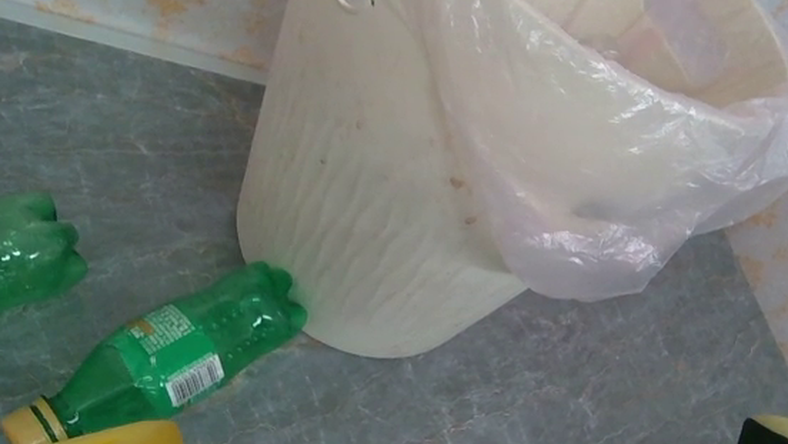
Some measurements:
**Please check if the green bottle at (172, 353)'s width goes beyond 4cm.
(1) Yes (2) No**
1

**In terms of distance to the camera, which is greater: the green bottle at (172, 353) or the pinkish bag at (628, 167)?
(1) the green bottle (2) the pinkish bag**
1

